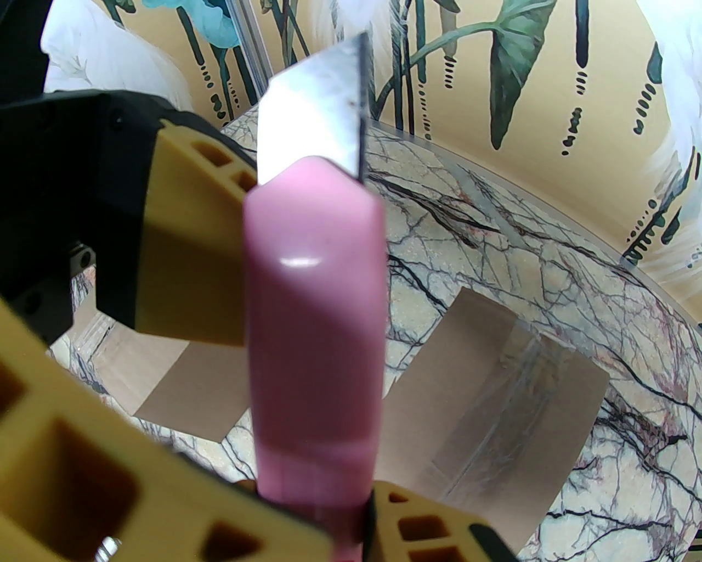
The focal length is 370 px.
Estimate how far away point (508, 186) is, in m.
0.47
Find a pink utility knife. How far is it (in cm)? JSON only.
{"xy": [313, 225], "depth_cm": 5.9}
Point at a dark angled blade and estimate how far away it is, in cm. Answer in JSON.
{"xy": [313, 110], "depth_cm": 5.9}
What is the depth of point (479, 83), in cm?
40.3
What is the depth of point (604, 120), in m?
0.29
